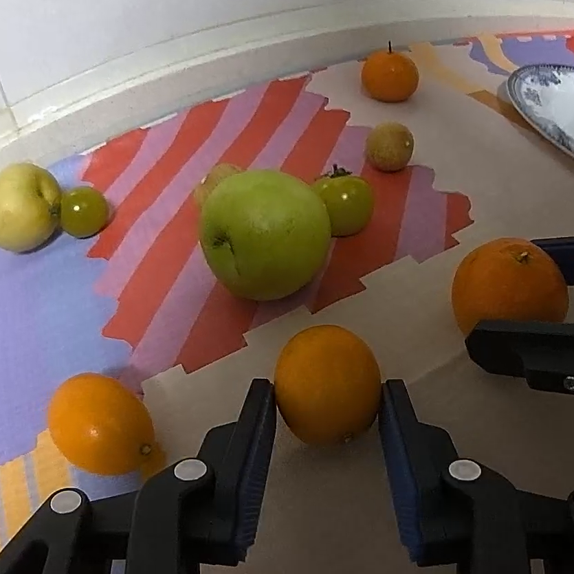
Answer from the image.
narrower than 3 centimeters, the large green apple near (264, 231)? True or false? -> false
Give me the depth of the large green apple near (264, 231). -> approximately 13.8 centimeters
